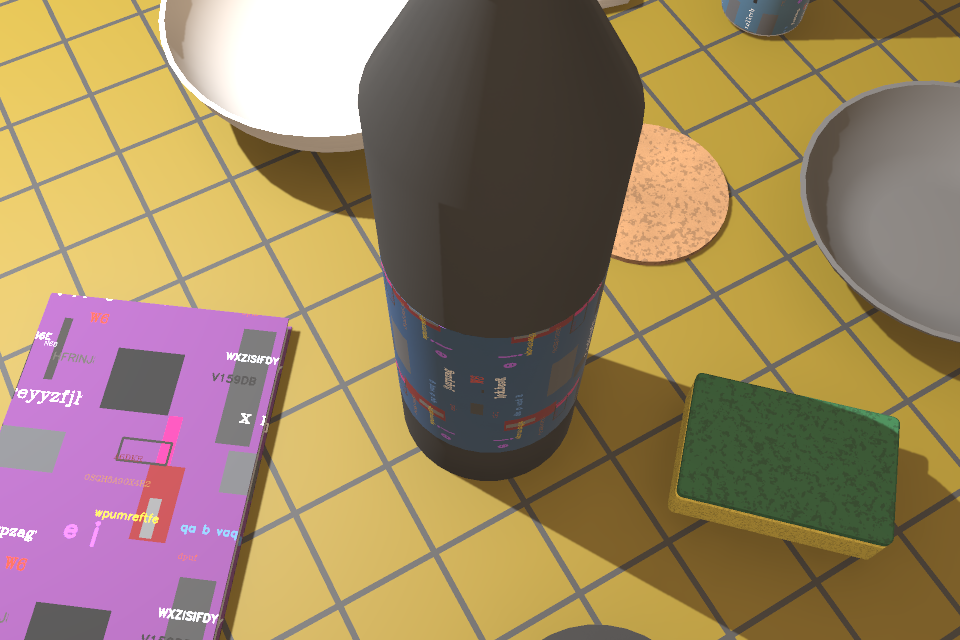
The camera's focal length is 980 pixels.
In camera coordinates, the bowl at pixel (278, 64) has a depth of 60.5 centimetres.
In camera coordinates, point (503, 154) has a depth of 26.9 centimetres.
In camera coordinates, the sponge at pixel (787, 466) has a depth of 45.7 centimetres.
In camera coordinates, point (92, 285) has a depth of 53.4 centimetres.
